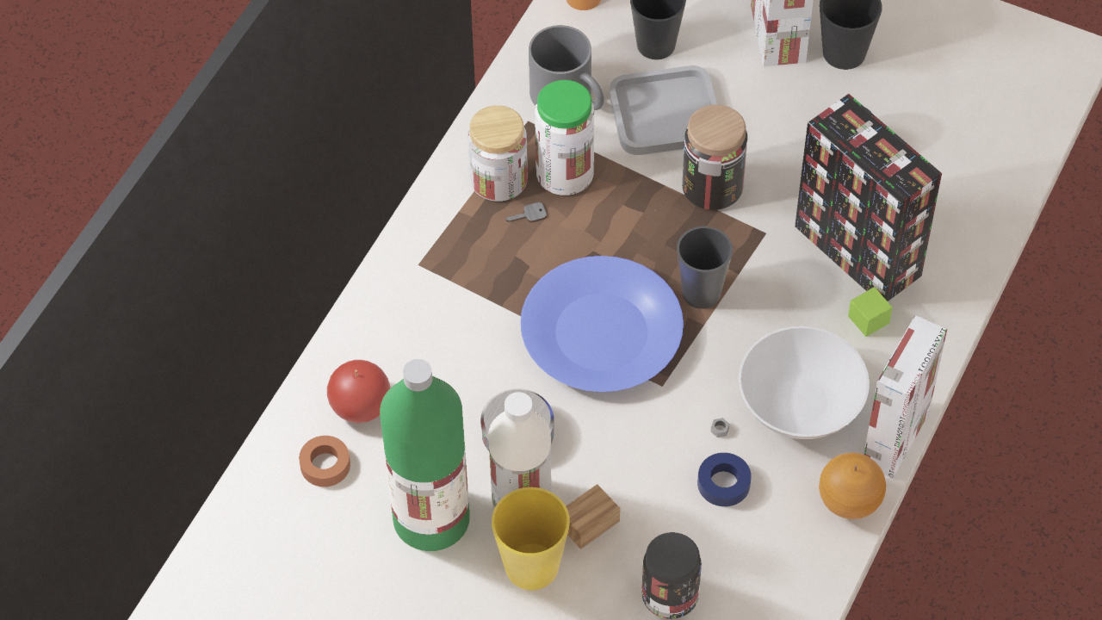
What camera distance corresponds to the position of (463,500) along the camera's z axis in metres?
2.852

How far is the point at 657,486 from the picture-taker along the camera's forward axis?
9.651 ft

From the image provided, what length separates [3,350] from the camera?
9.581 feet

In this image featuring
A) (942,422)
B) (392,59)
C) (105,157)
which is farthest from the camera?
(105,157)

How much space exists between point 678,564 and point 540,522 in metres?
0.178

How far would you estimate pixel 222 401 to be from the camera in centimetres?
358.0

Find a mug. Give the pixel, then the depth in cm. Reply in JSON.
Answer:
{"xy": [561, 60], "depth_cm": 327.1}

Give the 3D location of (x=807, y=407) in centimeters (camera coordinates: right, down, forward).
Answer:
(30.0, 11.4, 299.5)

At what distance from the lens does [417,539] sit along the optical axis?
2879 mm

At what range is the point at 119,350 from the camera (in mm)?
3189

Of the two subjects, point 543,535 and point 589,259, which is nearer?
point 543,535

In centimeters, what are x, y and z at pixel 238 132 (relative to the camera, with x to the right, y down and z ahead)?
(-40.0, -22.8, 327.7)

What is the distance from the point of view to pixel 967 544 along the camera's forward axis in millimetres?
3942

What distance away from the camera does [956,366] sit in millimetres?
3030

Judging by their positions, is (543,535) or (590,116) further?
(590,116)

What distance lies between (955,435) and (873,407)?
1.236m

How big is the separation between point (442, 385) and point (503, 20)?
192.3 centimetres

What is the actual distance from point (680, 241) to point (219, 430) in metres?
0.893
